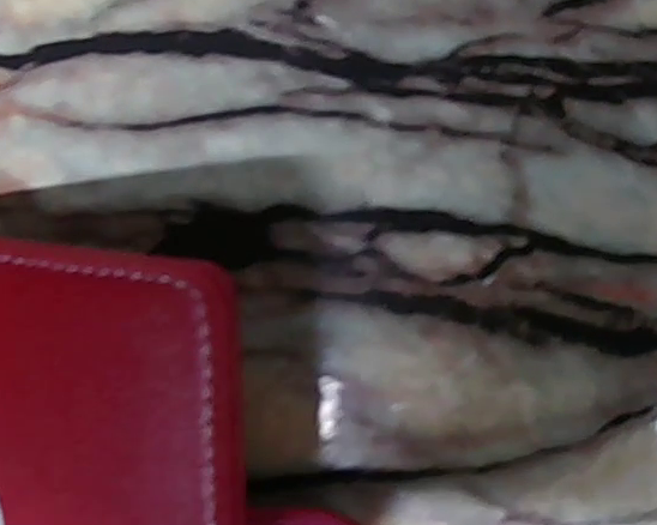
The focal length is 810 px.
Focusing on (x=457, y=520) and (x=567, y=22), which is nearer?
(x=567, y=22)

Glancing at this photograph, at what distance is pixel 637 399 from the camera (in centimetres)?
11.2

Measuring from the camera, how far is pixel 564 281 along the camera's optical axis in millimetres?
111

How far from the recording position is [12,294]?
0.379 feet

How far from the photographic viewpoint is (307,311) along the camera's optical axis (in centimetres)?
12.1

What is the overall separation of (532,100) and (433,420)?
0.163 feet

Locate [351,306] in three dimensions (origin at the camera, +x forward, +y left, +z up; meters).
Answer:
(0.119, -0.003, -0.006)

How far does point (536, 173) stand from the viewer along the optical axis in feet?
0.353

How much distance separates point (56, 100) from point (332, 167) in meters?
0.046

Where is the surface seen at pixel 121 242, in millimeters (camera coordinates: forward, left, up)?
(126, 33, 3)

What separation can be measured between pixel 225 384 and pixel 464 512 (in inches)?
1.87

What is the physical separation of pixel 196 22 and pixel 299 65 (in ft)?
0.056

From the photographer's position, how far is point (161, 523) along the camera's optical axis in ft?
0.366

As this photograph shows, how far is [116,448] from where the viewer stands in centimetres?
11.2

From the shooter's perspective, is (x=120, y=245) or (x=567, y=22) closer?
(x=567, y=22)

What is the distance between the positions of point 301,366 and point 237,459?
2.2cm

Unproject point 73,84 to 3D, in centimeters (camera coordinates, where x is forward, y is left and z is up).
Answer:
(12.1, 4.0, 2.8)

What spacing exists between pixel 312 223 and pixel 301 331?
1.7cm

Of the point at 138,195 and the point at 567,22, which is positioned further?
the point at 138,195

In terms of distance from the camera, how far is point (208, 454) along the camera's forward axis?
0.343 ft

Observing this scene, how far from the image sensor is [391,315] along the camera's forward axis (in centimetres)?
11.8
